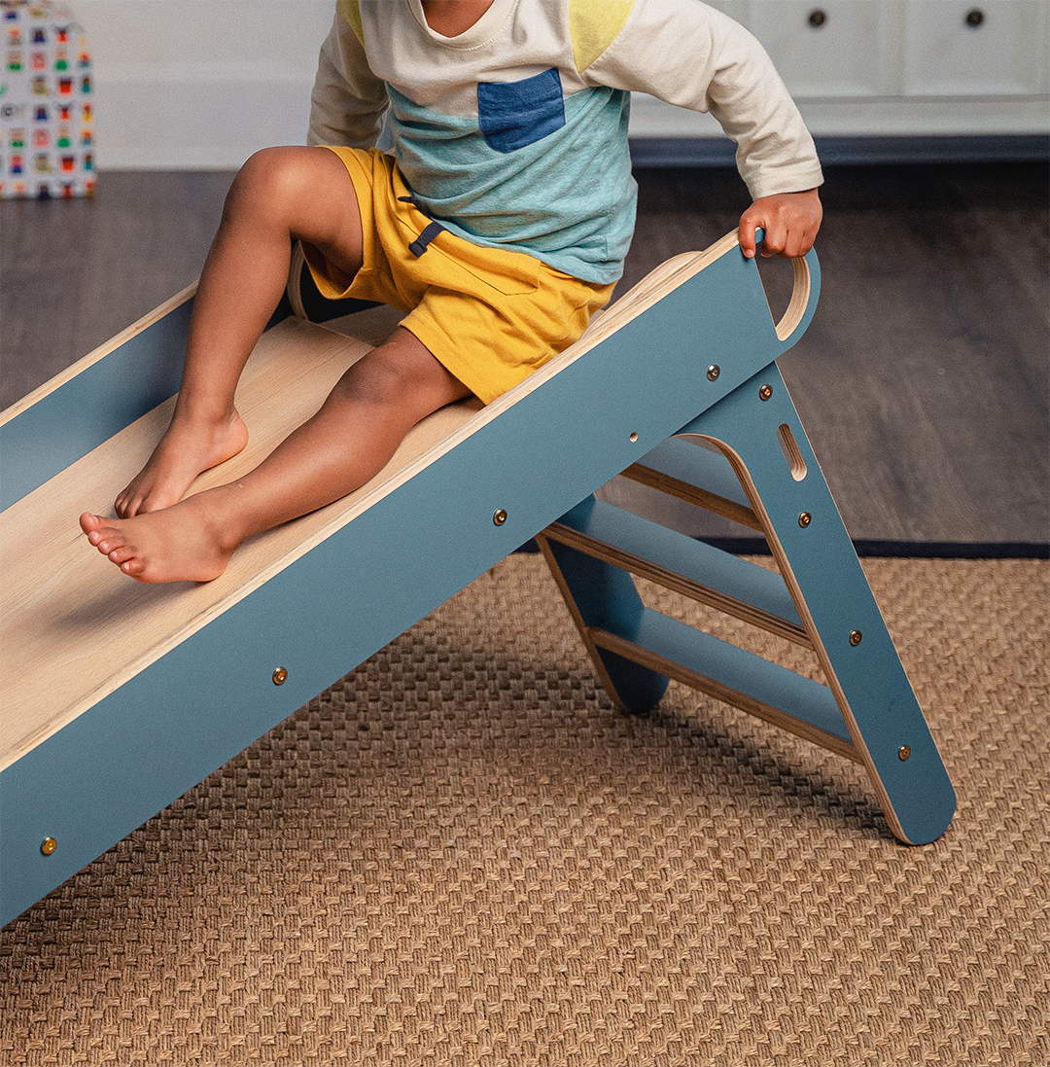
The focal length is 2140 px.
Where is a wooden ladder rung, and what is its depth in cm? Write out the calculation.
Position in the image: (730, 677)
Edge pixels: (589, 627), (860, 758)
Apparent size = √((860 - 589)² + (758 - 627)²) = 301 px
Real size ≈ 29.2 cm
Depth = focal length · real size / apparent size = 2140 · 29.2 / 301 = 207.6 cm
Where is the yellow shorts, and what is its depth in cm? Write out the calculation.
Position in the image: (459, 287)
Edge pixels: (332, 151), (559, 351)
Apparent size = √((559 - 332)² + (351 - 151)²) = 303 px
Real size ≈ 26.4 cm
Depth = focal length · real size / apparent size = 2140 · 26.4 / 303 = 186.5 cm
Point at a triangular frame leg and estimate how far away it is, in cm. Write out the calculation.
Position in the image: (813, 593)
Edge pixels: (676, 436), (945, 828)
Apparent size = √((945 - 676)² + (828 - 436)²) = 475 px
Real size ≈ 43.6 cm
Depth = focal length · real size / apparent size = 2140 · 43.6 / 475 = 196.4 cm
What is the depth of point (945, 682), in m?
2.28
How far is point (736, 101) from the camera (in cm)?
182.0
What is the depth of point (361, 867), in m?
2.03
